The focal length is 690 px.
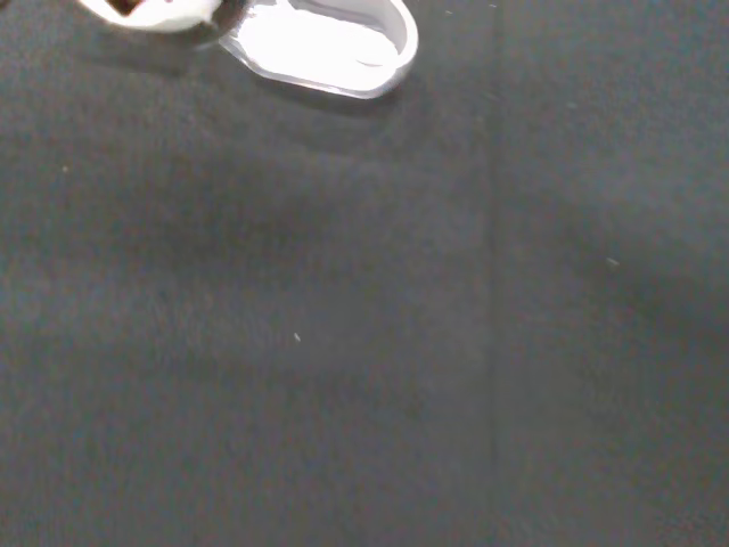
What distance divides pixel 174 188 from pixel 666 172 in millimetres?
155

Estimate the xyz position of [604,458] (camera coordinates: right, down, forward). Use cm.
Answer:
(6.1, 4.8, 18.2)

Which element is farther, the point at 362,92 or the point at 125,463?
the point at 362,92

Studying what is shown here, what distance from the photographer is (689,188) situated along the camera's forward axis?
0.734 feet

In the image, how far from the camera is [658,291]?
20.6 centimetres

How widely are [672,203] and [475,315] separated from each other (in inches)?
3.05

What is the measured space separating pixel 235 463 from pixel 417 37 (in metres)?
0.154

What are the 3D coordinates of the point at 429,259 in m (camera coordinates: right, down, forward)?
(0.018, -0.004, 0.203)

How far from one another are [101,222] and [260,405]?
70 mm

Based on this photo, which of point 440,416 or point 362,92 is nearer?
point 440,416

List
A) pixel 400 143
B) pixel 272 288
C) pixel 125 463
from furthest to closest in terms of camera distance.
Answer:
pixel 400 143, pixel 272 288, pixel 125 463

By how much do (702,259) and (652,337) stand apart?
33 millimetres

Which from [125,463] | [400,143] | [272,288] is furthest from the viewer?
[400,143]

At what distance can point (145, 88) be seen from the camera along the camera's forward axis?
0.221 meters

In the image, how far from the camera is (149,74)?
22.3 cm

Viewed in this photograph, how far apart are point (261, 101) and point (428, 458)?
0.122 meters

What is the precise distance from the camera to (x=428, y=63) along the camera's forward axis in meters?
0.237

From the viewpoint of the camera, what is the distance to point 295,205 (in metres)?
0.207

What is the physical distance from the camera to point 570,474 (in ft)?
0.589

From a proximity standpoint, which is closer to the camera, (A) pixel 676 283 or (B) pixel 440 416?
(B) pixel 440 416

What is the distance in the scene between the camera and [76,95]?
8.54 inches

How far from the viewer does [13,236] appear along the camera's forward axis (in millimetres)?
194

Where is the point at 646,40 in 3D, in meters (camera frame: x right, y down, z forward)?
(0.099, -0.084, 0.251)
